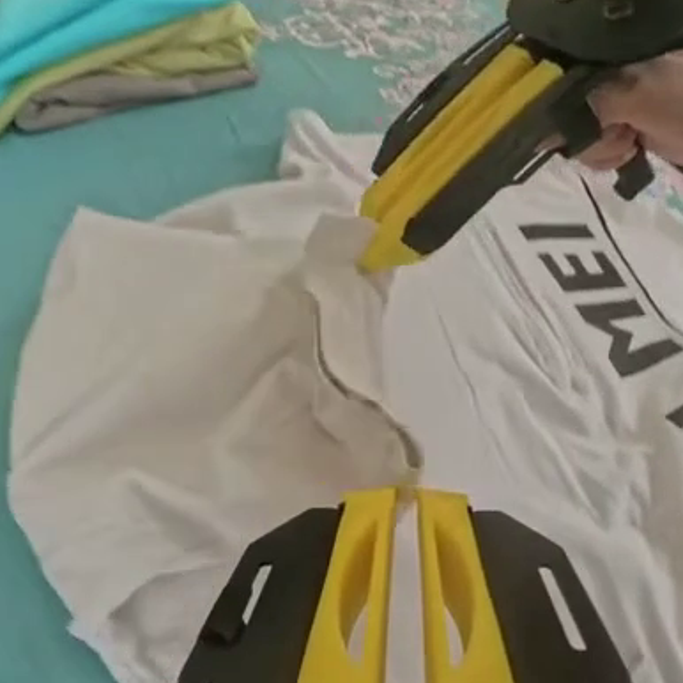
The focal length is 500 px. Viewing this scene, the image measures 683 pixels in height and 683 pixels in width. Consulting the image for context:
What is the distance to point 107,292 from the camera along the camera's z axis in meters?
0.351

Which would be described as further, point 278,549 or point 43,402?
point 43,402

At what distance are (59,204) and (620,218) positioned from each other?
1.914ft

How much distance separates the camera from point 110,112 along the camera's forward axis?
1.749 feet

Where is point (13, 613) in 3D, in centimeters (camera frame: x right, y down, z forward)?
(-18.9, 13.1, 21.6)

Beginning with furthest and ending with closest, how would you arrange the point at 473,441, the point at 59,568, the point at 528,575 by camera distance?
the point at 473,441
the point at 59,568
the point at 528,575

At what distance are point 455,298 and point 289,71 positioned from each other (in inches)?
18.02

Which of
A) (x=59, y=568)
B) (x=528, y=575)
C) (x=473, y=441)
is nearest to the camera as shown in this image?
(x=528, y=575)

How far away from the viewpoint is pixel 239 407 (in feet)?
1.001

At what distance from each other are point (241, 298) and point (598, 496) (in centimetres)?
28.5

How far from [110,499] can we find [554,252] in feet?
1.462

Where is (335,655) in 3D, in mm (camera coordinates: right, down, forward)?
(-2, 49, 69)

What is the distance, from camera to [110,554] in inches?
9.43

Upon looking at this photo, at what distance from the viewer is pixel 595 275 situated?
47.8 cm

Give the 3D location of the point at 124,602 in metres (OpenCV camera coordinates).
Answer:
(-0.119, 0.126, 0.224)

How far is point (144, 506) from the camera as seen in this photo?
0.256 m

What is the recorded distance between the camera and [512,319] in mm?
405

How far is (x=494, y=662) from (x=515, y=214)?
0.499 m

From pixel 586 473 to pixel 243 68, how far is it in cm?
59.3

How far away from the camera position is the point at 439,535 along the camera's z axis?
0.326 ft

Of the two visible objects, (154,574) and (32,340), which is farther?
(32,340)

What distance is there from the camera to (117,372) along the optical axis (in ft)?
1.002

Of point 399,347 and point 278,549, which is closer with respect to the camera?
point 278,549
